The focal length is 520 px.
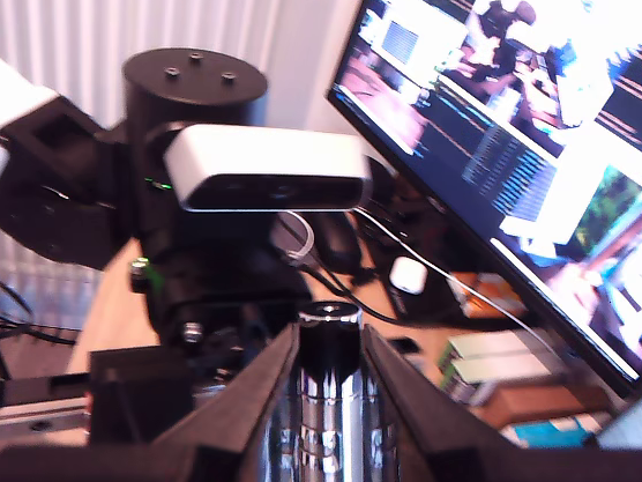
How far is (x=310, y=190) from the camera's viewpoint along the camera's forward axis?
0.19m

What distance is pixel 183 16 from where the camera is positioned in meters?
0.98

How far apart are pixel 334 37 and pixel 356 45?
193mm

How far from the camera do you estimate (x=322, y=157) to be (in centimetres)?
19.4

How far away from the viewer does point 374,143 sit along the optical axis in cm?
84.8

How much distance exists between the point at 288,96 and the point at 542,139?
0.62 metres

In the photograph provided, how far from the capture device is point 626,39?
51.5 centimetres

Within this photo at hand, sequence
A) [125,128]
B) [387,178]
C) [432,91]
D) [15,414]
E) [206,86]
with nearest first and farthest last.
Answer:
[15,414] → [206,86] → [125,128] → [432,91] → [387,178]

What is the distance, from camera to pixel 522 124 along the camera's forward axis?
62.1cm

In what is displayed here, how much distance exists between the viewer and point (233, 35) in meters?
1.01

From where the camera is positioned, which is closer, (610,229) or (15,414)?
(15,414)

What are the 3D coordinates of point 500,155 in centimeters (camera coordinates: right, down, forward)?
(22.3, -10.6, 65.1)

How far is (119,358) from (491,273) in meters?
0.71

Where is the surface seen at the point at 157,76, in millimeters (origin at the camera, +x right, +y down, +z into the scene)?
(-67, -67, 213)

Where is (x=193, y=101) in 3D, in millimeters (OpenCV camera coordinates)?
(-49, -54, 202)

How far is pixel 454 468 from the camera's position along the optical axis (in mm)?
65

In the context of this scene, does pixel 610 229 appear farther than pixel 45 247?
Yes

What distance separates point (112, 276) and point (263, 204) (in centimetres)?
52.6

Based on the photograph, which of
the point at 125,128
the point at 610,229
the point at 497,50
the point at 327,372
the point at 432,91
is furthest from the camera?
the point at 432,91

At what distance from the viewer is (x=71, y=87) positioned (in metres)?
1.05

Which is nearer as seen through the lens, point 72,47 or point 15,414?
point 15,414

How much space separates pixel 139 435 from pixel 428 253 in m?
0.70

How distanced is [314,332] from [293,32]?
3.265 ft
